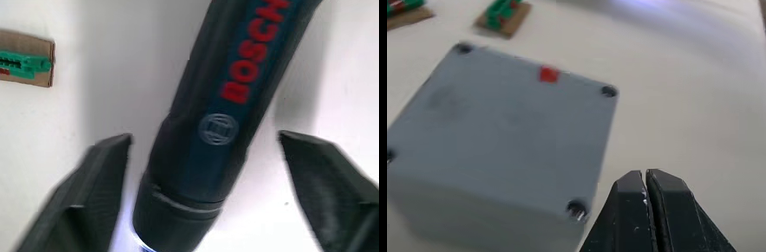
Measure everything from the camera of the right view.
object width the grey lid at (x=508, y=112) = 7.0 centimetres.
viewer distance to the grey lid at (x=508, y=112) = 12.6 centimetres.
